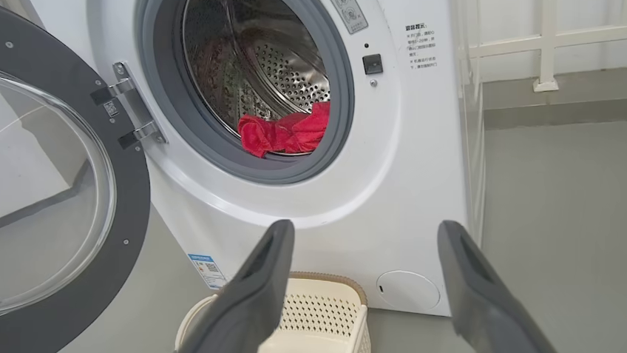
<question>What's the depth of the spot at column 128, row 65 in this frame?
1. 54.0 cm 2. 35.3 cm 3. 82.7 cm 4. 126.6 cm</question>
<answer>1. 54.0 cm</answer>
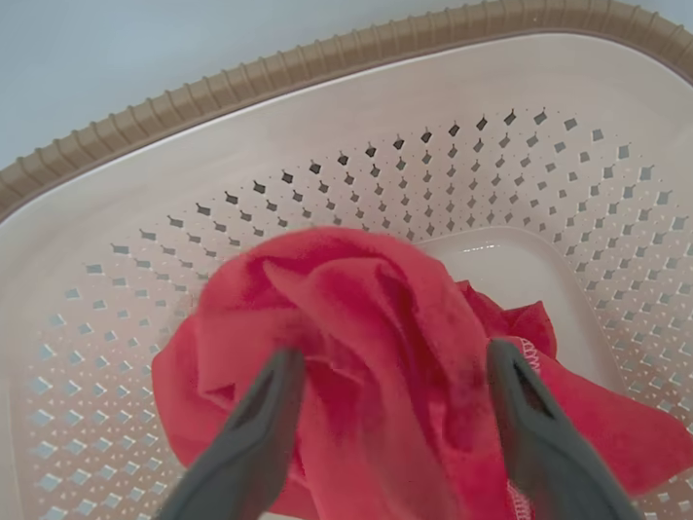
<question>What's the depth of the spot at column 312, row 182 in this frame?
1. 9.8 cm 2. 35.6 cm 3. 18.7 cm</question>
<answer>3. 18.7 cm</answer>
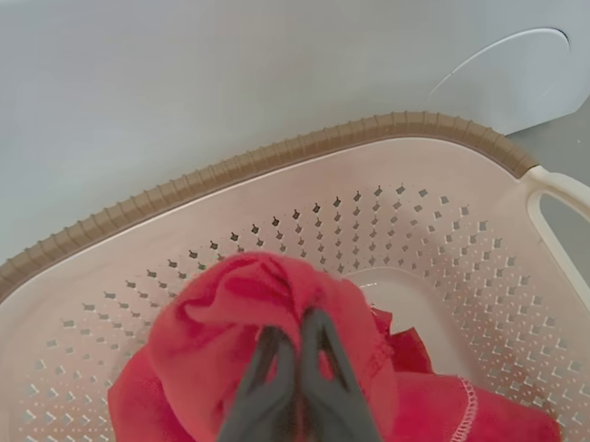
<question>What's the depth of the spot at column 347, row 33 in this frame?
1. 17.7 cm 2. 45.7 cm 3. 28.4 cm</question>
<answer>1. 17.7 cm</answer>
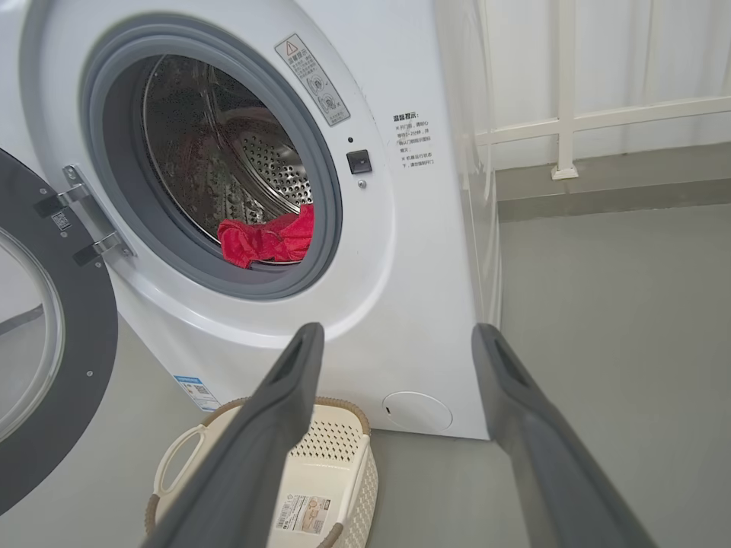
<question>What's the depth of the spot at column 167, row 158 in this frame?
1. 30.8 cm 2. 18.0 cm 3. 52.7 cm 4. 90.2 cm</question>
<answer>3. 52.7 cm</answer>
